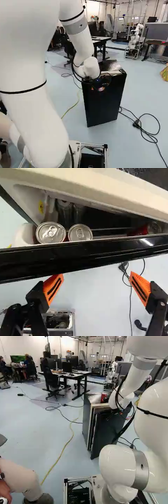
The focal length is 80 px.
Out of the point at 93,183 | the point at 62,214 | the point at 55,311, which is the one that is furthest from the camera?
the point at 55,311

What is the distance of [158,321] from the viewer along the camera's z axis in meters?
0.071

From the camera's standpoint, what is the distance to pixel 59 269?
13.2cm

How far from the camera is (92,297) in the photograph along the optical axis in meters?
0.875

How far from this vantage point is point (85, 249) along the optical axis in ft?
0.437

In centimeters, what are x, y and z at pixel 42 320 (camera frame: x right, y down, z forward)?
(-4.4, 7.3, 9.2)

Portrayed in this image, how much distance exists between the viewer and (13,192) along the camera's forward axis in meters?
0.164

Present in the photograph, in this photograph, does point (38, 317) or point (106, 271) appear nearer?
point (38, 317)

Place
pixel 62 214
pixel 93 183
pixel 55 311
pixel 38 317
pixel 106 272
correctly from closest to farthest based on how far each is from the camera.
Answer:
1. pixel 38 317
2. pixel 93 183
3. pixel 62 214
4. pixel 55 311
5. pixel 106 272

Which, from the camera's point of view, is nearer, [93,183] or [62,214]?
[93,183]

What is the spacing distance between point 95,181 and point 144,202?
8.9 centimetres

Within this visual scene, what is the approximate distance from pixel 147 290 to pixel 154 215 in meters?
0.144

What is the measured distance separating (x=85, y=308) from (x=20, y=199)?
0.968 meters

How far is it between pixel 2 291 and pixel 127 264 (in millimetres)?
1263

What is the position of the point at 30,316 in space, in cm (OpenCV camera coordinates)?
(-5.8, 7.1, 9.7)

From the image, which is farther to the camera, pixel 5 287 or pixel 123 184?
pixel 5 287

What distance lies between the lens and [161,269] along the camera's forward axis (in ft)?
3.391

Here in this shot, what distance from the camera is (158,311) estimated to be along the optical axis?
0.264ft

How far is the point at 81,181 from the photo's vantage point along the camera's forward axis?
0.396 ft

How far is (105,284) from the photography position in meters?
0.913

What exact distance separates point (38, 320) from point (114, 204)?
0.189 meters

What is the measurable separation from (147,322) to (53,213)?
4.974ft

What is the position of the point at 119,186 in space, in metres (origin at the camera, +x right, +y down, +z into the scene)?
(0.057, -0.105, 0.129)
